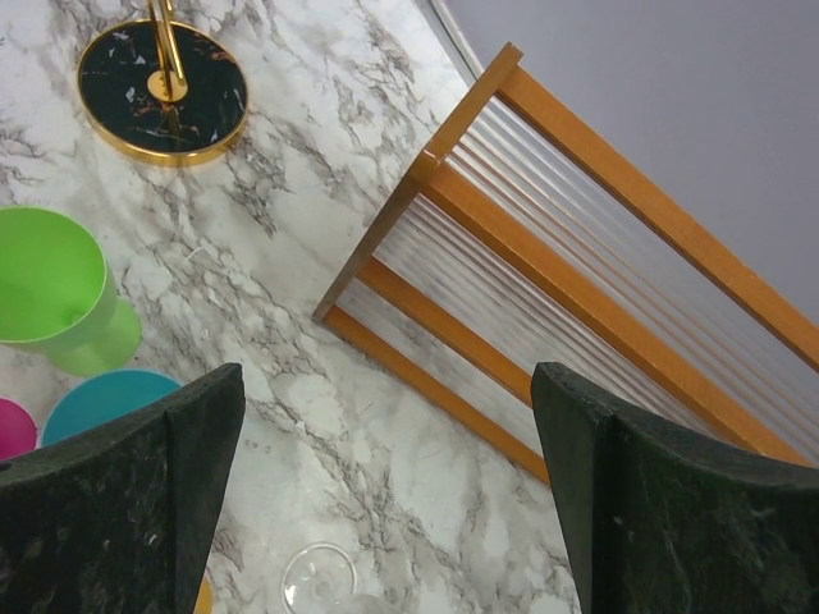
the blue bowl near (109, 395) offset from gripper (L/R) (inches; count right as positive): -6.6
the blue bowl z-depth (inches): 11.3
